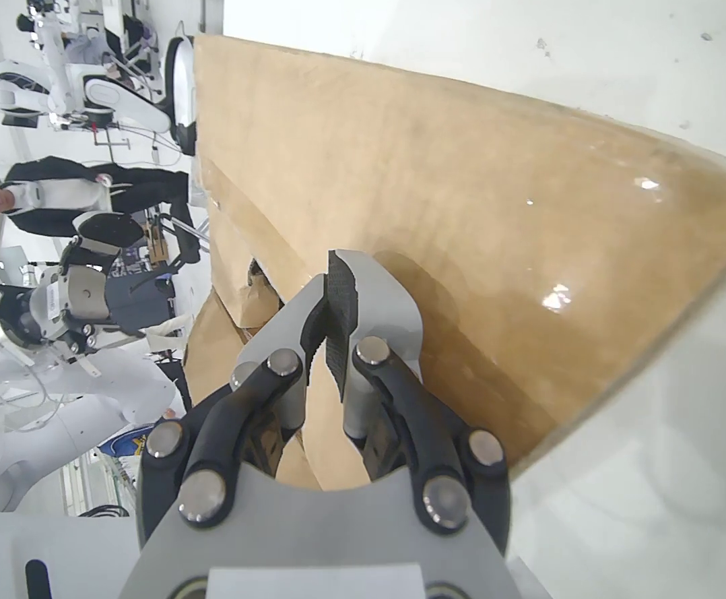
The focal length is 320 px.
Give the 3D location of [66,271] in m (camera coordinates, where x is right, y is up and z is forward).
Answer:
(-0.287, 0.026, 0.275)

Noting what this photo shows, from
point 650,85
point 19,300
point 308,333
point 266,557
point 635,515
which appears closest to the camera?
point 266,557

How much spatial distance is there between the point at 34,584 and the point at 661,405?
568mm

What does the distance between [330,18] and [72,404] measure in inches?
26.43

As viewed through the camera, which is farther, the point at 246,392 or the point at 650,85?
the point at 650,85

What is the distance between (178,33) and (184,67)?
132.9 cm

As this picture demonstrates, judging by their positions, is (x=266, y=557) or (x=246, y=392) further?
(x=246, y=392)

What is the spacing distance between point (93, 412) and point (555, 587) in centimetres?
65.2

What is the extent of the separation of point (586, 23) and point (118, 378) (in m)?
0.656

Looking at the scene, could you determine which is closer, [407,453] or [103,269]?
[407,453]

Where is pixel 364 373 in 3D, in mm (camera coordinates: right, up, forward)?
(-1, -19, 83)

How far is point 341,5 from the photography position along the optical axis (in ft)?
0.962

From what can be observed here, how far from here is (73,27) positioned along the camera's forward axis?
2.559m

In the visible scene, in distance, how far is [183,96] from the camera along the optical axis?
1.674 m

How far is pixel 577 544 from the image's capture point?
0.262 m

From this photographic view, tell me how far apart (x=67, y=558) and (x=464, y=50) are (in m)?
0.638

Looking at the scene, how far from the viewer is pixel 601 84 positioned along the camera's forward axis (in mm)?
172

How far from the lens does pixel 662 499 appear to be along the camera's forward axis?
206 mm

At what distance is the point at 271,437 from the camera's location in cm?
8.1

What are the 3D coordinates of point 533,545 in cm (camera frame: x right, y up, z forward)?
(15.0, -21.8, 29.7)

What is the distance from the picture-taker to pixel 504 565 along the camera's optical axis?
2.13 inches

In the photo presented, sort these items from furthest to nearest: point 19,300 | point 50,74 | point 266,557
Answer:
point 50,74, point 19,300, point 266,557

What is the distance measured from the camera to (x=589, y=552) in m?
0.254
